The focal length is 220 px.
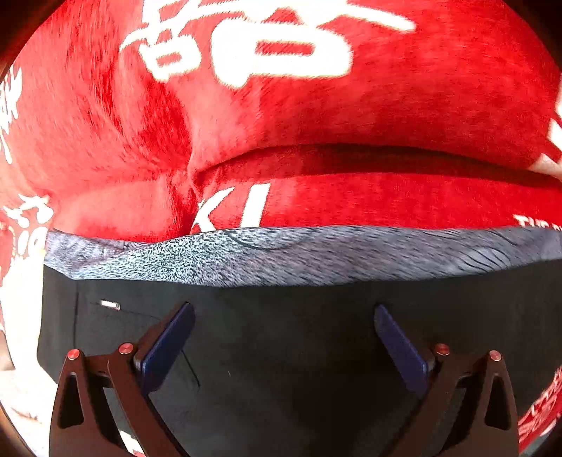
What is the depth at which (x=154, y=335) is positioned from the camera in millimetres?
80

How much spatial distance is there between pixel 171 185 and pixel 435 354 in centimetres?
23.8

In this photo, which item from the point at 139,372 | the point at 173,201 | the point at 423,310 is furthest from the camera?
the point at 173,201

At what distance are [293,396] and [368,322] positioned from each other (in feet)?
0.214

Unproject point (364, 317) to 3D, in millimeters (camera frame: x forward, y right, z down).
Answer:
(117, 50, 47)

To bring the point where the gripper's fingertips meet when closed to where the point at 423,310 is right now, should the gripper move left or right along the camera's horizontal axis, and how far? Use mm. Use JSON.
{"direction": "right", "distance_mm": 90}

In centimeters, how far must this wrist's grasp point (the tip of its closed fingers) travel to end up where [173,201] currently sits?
14.1

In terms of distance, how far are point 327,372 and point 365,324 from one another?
0.037m

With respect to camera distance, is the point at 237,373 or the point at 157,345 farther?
the point at 237,373

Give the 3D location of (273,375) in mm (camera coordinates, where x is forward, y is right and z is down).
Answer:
(114, -5, 85)

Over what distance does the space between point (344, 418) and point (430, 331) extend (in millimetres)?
76

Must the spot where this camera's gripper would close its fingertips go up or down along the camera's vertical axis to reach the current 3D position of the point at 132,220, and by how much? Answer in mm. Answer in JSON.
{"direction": "up", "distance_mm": 55}

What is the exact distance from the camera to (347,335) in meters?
0.115

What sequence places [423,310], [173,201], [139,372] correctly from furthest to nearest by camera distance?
[173,201] > [423,310] > [139,372]

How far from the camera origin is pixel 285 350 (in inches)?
4.70

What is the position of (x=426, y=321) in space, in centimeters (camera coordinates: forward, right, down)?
(10.7, 9.1, 5.2)

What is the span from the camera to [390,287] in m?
0.121

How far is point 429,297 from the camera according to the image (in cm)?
11.2

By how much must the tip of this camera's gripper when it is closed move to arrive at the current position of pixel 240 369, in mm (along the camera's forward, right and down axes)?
(-11, -26, 49)

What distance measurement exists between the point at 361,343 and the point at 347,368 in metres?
0.017

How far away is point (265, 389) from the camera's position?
4.39 inches

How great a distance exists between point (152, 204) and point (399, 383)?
0.847 feet

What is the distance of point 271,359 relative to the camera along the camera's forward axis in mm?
119

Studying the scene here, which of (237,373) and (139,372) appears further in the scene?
(237,373)

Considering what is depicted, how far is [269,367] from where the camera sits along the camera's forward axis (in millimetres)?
117

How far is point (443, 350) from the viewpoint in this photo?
0.062 meters
